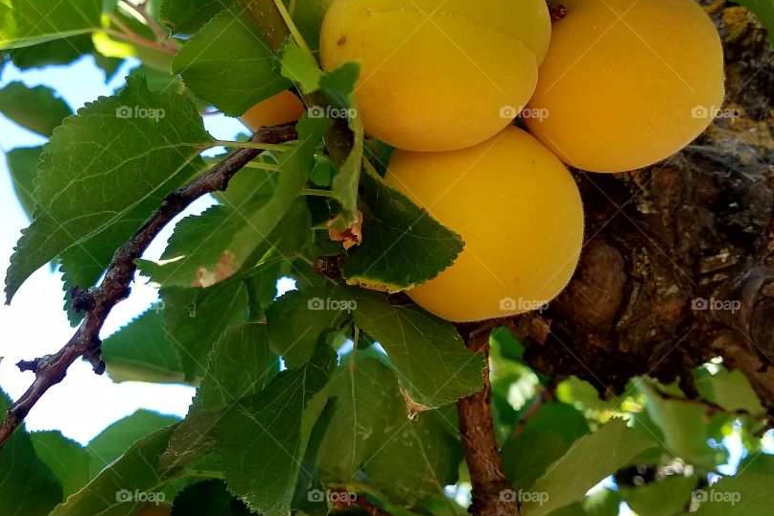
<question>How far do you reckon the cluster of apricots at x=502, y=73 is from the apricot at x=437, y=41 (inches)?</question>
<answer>approximately 0.6 inches</answer>
